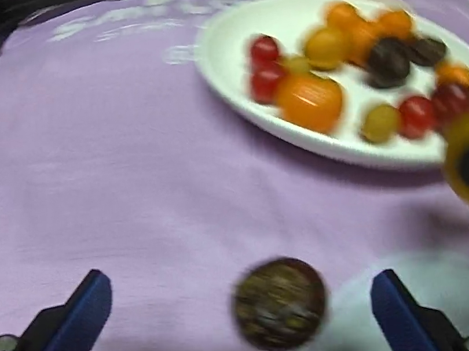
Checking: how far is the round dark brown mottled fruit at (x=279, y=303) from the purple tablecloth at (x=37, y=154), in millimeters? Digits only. 186
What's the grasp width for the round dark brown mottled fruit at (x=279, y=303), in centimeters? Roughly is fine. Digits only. 4
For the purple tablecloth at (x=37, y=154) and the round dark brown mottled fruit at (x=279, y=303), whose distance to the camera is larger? purple tablecloth
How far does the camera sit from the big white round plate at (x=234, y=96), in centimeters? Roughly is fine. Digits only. 20
